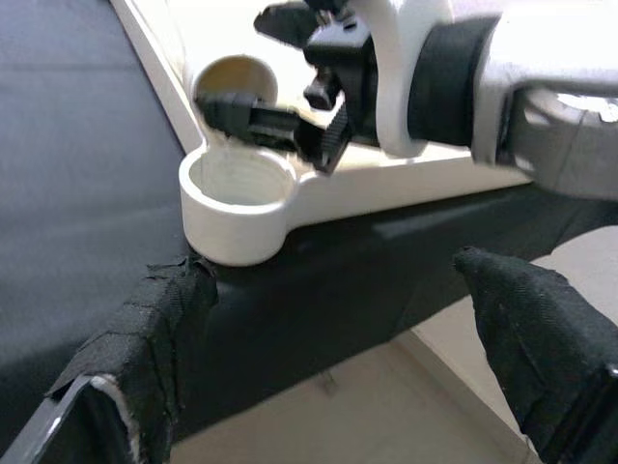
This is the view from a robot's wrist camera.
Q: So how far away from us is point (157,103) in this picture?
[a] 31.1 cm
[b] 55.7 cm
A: a
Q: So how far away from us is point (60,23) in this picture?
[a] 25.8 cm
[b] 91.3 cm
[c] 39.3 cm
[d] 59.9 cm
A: c
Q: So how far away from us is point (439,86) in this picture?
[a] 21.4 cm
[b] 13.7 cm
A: b
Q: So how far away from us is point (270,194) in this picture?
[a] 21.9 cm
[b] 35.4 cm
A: a
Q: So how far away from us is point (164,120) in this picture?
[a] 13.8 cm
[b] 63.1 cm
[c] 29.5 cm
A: c
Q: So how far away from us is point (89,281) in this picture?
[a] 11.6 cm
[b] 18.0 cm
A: b
